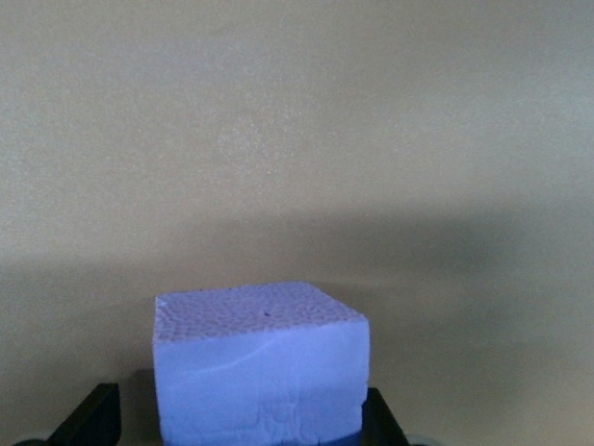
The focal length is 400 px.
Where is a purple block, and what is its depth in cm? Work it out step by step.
Location: (262, 365)
Opposite edges: (157, 391), (365, 391)
Apparent size = 365 - 157 = 208 px
Real size ≈ 5.7 cm
Distance from the camera = focal length × real size / apparent size = 400 × 5.7 / 208 = 11.0 cm
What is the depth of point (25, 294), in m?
0.144
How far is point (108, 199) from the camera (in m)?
0.146
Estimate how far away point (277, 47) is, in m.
0.154
